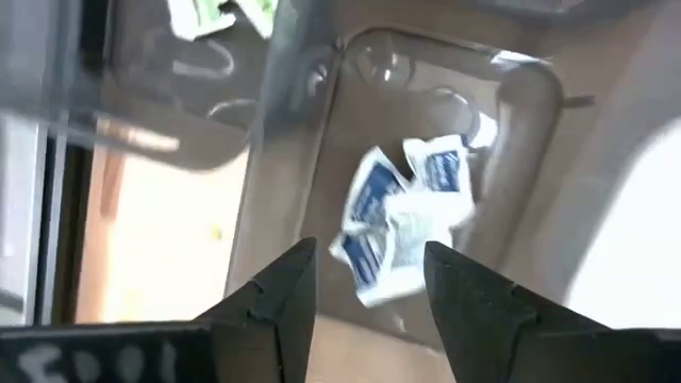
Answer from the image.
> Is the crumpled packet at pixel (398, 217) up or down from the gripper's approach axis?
down
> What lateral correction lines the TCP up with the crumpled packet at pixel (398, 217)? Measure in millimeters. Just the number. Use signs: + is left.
-20
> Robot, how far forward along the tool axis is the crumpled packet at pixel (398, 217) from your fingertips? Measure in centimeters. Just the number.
7.9
